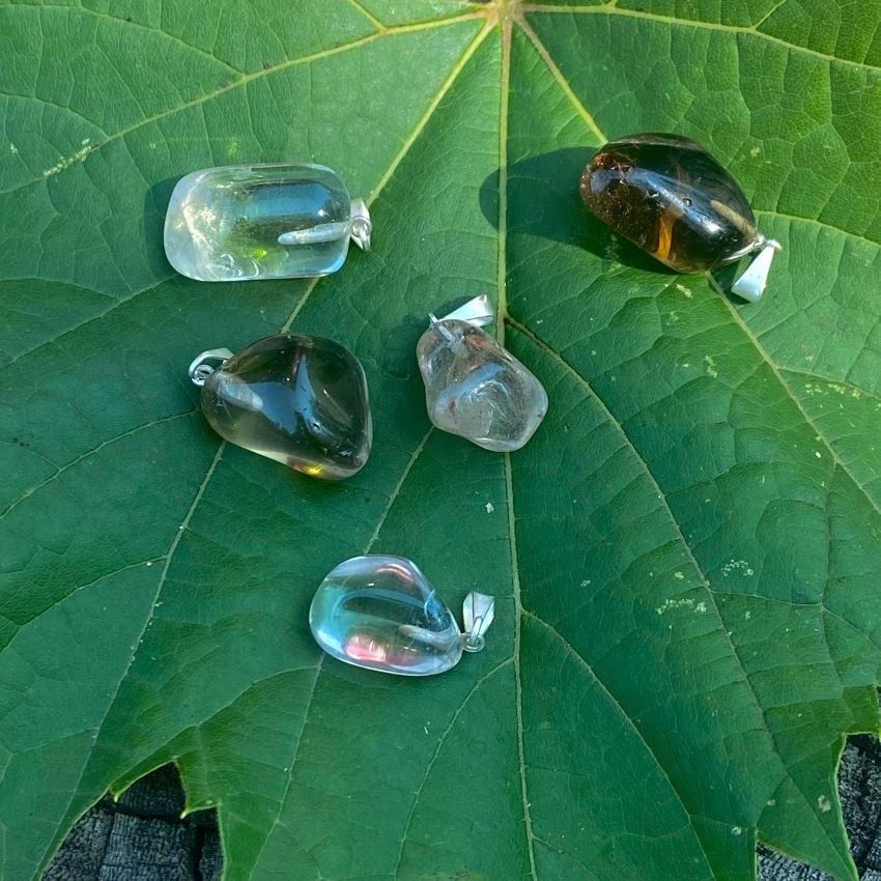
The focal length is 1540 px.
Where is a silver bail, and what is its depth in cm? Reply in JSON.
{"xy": [757, 273], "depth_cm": 21.2}
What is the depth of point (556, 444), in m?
0.214
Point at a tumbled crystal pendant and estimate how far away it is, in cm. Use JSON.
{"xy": [262, 222], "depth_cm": 21.2}
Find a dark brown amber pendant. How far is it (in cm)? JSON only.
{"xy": [672, 202], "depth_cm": 20.7}
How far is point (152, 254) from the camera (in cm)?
21.3
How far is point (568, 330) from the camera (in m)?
0.216
